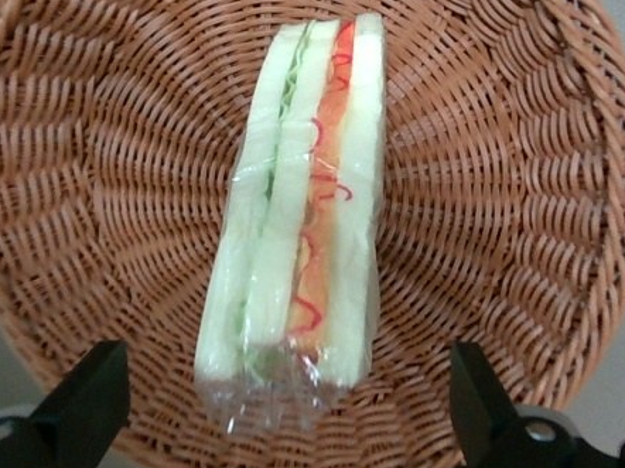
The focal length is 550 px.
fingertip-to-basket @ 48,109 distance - 17.8 cm.
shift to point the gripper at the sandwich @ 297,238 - Right by 0.1 cm, up by 3.1 cm.
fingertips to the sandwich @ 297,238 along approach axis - 1.2 cm.
